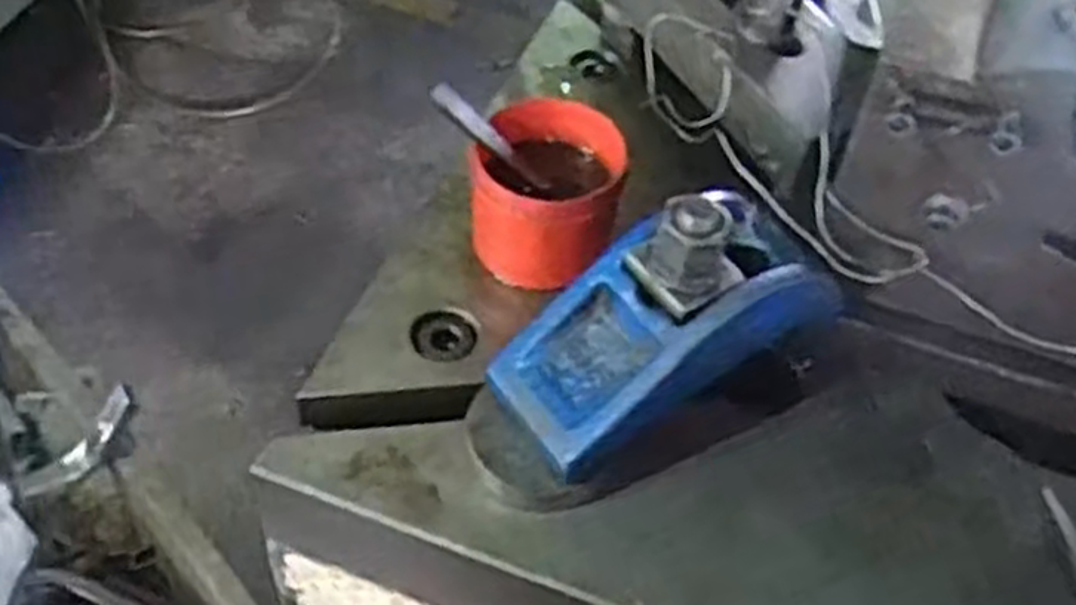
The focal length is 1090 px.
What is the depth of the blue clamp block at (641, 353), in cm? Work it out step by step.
Edge pixels: (512, 415), (788, 237)
Real size: about 14.8 cm
Size in the image = sqrt((788 - 512)^2 + (415 - 237)^2) = 328 px
Depth = focal length * real size / size in the image = 1090 * 14.8 / 328 = 49.2 cm
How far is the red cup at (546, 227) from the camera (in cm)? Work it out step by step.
Edge pixels: (548, 96), (548, 290)
Real size: about 10.3 cm
Size in the image = 290 - 96 = 194 px
Depth = focal length * real size / size in the image = 1090 * 10.3 / 194 = 57.9 cm
